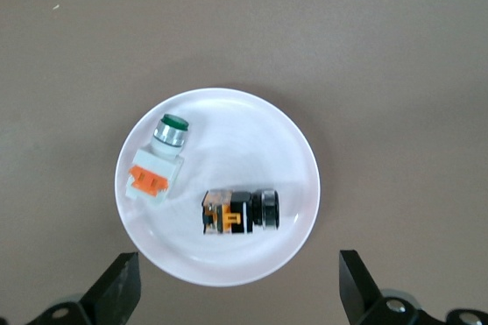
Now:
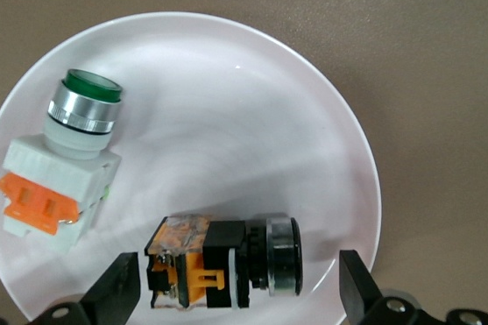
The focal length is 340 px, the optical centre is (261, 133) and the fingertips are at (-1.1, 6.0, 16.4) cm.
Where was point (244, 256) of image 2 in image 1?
[250, 207]
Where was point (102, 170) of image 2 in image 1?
[178, 165]
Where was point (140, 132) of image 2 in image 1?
[195, 145]
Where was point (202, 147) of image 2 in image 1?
[228, 153]
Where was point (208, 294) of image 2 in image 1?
[232, 226]
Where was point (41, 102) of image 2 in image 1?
[150, 130]
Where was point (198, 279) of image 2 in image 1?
[227, 218]
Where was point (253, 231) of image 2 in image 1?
[255, 197]
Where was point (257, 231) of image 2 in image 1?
[256, 197]
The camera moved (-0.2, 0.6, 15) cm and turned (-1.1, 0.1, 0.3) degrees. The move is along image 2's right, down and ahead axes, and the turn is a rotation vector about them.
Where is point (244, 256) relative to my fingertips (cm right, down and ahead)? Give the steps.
In image 1: (250, 207)
Lens distortion: small
Without the rotation = (250, 207) rotated by (1.1, -0.1, -0.3) degrees = (250, 200)
Disparity in y = 200 − 256 = -56 px
Pixels from centre = 200 − 133 = 67 px
Depth = (focal length × move down − pixels from centre × move ahead) ÷ disparity = (340 × 0.6 − 67 × 15) ÷ (-56) = (204 − 1005) ÷ (-56) = -801 ÷ (-56) = 14.3 cm
Right of the camera = (x − centre x) × depth ÷ focal length = (244 − 261) × 14.3 ÷ 340 = -0.7 cm
Down from the camera = (y − centre y) × depth ÷ focal length = (256 − 133) × 14.3 ÷ 340 = 5.2 cm
From the fingertips = (right, down, depth) − fingertips = (-0.7, 5.2, 14.3) − (-1.1, 6.0, 16.4) = (0.4, -0.8, -2.1) cm
Is that point where the fingertips would close? maybe
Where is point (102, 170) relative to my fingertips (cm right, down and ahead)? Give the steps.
In image 1: (178, 165)
Lens distortion: small
Without the rotation = (178, 165) rotated by (1.1, -0.1, -0.3) degrees = (178, 159)
Disparity in x = 178 − 102 = 76 px
Pixels from centre = 178 − 261 = -83 px
Depth = (focal length × move right − pixels from centre × move ahead) ÷ disparity = (340 × (-0.2) − (-83) × 15) ÷ 76 = (-68 − (-1245)) ÷ 76 = 1177 ÷ 76 = 15.5 cm
Right of the camera = (x − centre x) × depth ÷ focal length = (102 − 261) × 15.5 ÷ 340 = -7.2 cm
Down from the camera = (y − centre y) × depth ÷ focal length = (170 − 133) × 15.5 ÷ 340 = 1.7 cm
From the fingertips = (right, down, depth) − fingertips = (-7.2, 1.7, 15.5) − (-1.1, 6.0, 16.4) = (-6.1, -4.3, -0.9) cm
Is that point where the fingertips would close? no
